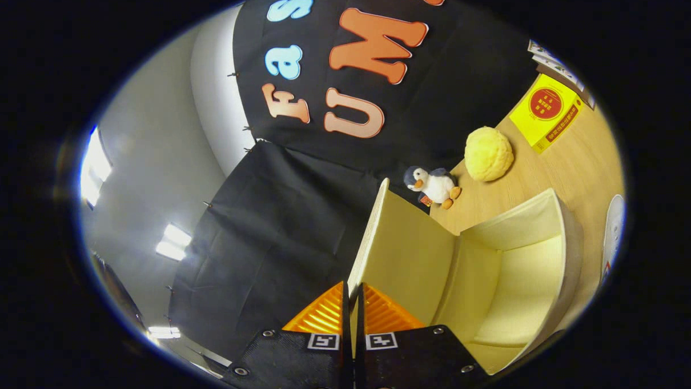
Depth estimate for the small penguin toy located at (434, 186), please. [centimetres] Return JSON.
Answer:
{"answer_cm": 64.3}
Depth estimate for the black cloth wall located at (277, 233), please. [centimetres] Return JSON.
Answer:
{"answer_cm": 98.1}
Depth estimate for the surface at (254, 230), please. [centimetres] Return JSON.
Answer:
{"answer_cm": 96.8}
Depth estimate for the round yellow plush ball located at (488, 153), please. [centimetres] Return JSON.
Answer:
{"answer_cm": 37.6}
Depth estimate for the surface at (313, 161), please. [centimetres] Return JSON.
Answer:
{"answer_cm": 121.6}
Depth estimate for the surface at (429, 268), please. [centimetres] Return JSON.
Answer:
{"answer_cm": 20.0}
